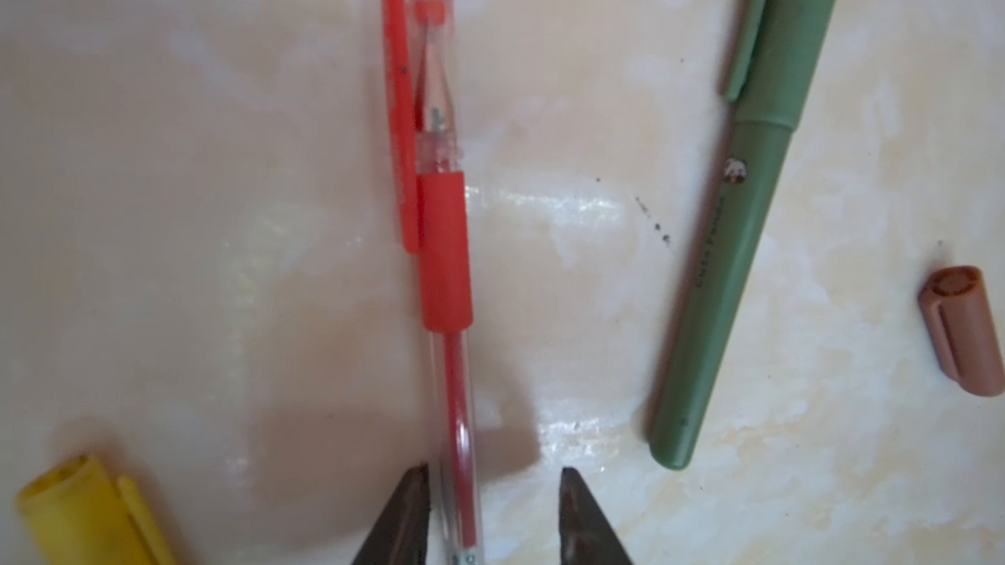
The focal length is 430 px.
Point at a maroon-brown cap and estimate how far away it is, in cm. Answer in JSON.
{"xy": [955, 306], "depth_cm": 12.6}
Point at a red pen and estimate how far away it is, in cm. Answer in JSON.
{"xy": [418, 9], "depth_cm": 8.0}
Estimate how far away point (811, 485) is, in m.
0.132
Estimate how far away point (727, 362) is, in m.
0.117
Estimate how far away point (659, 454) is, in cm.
10.9
